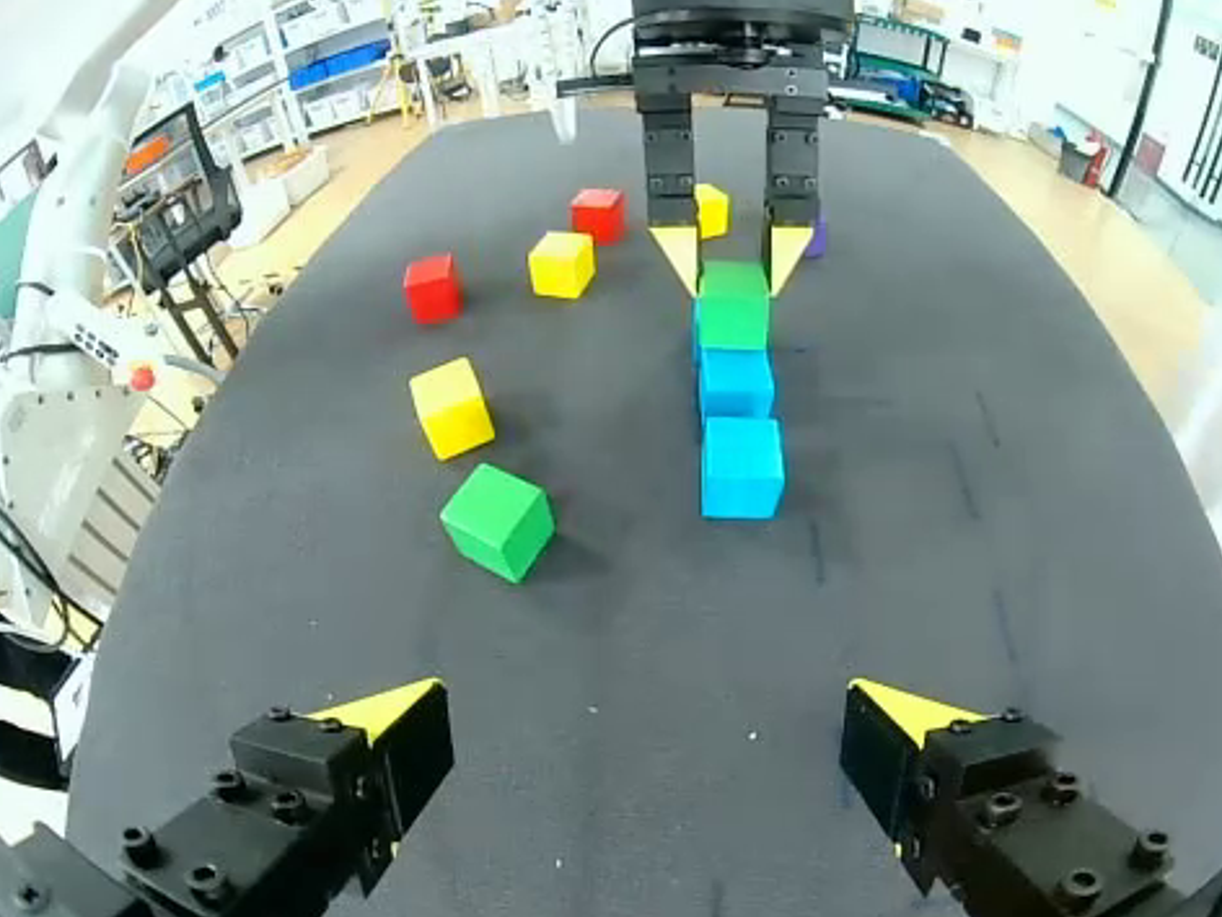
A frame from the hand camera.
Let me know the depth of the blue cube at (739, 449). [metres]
0.212 metres or so.
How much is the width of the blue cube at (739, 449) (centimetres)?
Around 3.1 centimetres across.
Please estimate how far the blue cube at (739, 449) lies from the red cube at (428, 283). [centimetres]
About 21.5 centimetres, straight-line.
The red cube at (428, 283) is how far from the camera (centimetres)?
Roughly 28.6 centimetres.
